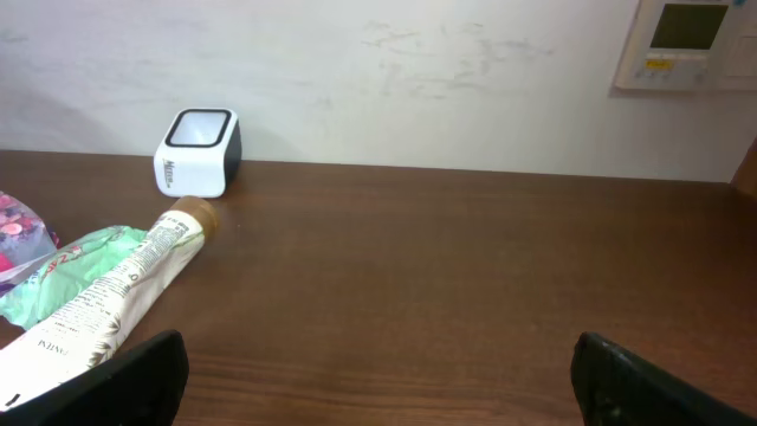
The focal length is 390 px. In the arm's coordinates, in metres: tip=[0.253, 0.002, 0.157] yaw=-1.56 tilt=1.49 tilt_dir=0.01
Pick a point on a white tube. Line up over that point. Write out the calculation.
White tube: pixel (72, 342)
Going straight down, the gripper lands: below the image
Gap right in the image ≈ -0.207 m
Gap up in the image ≈ 0.116 m
Image right, in the arm's axes = (cos(yaw), sin(yaw)) = (cos(-1.56), sin(-1.56)) = (0.011, -1.000)
Image up, in the arm's axes = (-sin(yaw), cos(yaw)) = (1.000, 0.011)
Move = gap right × image right + gap up × image up = -0.207 × (0.011, -1.000) + 0.116 × (1.000, 0.011) = (0.114, 0.208) m
New position = tip + move = (0.253, 0.002) + (0.114, 0.208) = (0.367, 0.210) m
Distance to move = √(0.114² + 0.208²) = 0.237 m
Lined up already (within 0.02 m)? 0.237 ≥ 0.02, so no
